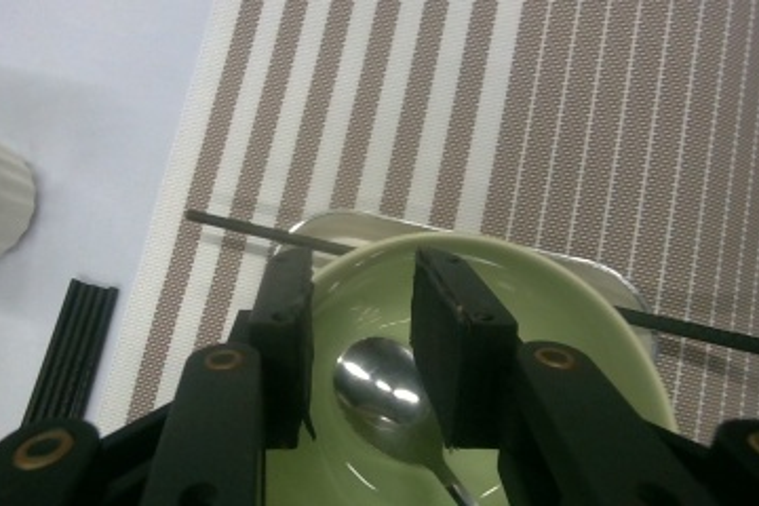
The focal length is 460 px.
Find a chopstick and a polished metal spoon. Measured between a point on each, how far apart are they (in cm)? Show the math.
Chopstick: at (60, 395), depth ≈ 21.0 cm
Polished metal spoon: at (382, 399), depth ≈ 16.6 cm
Difference in the image plane ≈ 14.3 cm
Depth difference = 21.0 − 16.6 = 4.4 cm
Total distance = √(difference in the image plane² + depth difference²) = √(14.3² + 4.4²) = 15.0 cm
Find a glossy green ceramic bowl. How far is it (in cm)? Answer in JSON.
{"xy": [334, 473], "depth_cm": 17.1}
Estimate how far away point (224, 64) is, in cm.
22.7
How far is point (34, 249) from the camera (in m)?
0.22
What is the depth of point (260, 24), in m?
0.23
